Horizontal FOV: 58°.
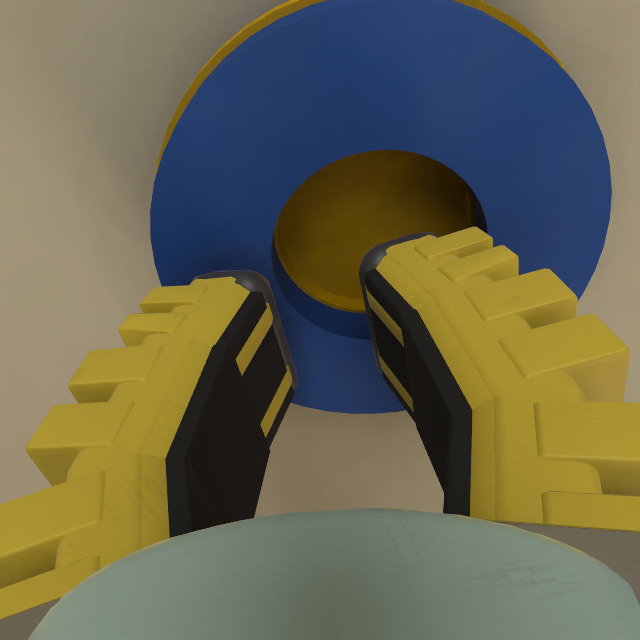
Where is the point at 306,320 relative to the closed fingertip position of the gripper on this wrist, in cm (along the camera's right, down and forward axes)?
(-0.5, -0.5, 2.0)

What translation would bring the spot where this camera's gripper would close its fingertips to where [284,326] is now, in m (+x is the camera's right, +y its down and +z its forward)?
(-0.010, -0.004, 0.021)

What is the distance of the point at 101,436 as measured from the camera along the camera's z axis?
8.3 cm

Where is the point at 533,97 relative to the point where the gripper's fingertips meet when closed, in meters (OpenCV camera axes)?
(0.039, -0.047, -0.010)

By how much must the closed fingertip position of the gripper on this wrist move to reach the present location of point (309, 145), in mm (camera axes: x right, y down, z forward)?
(-4, -39, -6)

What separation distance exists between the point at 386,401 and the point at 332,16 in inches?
3.71

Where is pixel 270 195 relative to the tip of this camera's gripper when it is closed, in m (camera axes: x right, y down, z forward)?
(-0.012, -0.031, 0.000)

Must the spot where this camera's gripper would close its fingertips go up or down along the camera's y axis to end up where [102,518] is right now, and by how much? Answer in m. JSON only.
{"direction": "down", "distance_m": 0.020}

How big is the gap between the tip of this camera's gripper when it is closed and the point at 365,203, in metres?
0.039

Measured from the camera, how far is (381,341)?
0.381 ft

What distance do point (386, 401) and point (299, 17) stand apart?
0.311 ft

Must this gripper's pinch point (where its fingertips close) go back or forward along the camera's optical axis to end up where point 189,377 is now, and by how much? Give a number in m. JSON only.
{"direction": "back", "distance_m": 0.025}

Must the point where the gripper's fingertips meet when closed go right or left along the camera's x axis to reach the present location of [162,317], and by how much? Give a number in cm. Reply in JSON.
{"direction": "left", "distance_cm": 3.1}

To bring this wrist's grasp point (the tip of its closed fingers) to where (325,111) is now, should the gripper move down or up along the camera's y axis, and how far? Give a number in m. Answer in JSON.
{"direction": "up", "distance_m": 0.045}

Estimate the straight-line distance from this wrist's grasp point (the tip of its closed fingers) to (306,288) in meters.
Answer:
0.031

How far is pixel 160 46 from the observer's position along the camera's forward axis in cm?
12.7

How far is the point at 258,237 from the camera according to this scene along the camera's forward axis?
0.408 feet

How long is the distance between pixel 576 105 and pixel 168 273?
0.091 meters

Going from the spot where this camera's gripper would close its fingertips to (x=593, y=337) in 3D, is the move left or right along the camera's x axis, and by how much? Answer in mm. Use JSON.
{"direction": "right", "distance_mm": 36}

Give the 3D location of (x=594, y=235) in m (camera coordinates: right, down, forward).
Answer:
(0.060, -0.019, 0.126)
